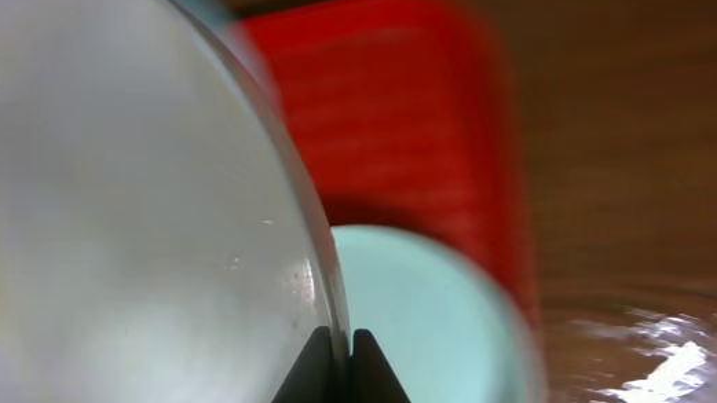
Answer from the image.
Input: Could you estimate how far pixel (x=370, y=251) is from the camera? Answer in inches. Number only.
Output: 10.0
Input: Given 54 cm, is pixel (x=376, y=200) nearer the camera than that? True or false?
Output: true
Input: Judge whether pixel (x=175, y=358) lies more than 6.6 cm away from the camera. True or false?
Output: true
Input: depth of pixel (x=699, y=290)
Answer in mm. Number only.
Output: 246
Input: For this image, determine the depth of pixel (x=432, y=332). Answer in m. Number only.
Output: 0.257
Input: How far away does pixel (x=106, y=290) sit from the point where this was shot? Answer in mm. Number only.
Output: 130
